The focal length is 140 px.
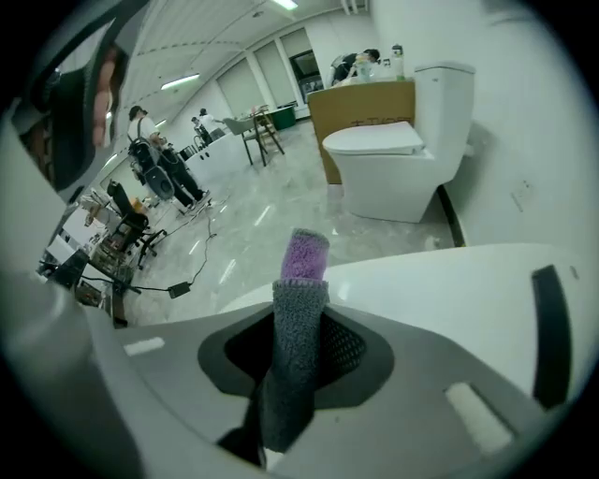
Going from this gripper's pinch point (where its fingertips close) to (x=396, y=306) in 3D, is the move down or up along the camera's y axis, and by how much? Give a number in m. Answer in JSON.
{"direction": "down", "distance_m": 0.022}

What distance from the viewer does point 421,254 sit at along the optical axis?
135 millimetres

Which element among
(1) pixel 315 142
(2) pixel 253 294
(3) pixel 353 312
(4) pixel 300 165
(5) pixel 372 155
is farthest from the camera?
(1) pixel 315 142

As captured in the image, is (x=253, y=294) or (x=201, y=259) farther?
(x=201, y=259)

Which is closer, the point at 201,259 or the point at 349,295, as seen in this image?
the point at 349,295

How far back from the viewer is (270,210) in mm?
1115

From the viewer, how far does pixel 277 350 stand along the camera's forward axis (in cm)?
7.8

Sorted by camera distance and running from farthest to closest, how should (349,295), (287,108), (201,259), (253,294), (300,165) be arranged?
(287,108) > (300,165) > (201,259) > (253,294) > (349,295)

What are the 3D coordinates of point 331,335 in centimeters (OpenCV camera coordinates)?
(2.1, 6.5, 7.6)

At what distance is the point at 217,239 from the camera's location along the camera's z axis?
3.637ft

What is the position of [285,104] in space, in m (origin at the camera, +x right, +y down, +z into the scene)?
(-0.411, -4.041, 3.561)

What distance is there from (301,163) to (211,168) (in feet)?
6.148

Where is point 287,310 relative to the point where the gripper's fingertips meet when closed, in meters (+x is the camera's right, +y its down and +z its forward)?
(0.000, -0.006, -0.027)

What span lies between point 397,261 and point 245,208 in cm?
131.1

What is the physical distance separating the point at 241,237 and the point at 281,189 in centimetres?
57.4

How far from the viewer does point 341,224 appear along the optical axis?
2.693 feet

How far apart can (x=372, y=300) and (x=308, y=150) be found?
2.045m

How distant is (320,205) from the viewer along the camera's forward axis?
0.980m

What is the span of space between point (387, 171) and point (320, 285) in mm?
612

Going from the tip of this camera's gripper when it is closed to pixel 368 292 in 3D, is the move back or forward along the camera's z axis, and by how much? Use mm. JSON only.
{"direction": "forward", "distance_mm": 34}

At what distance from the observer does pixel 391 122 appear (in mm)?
585

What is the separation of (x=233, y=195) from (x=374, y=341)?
70.59 inches

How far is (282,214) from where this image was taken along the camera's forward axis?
41.07 inches

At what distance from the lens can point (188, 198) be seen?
180.3 centimetres

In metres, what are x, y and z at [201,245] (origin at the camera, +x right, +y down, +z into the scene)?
(-0.876, 0.122, 1.127)

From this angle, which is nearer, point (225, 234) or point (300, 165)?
point (225, 234)

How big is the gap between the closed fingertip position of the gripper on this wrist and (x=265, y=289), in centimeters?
11.2
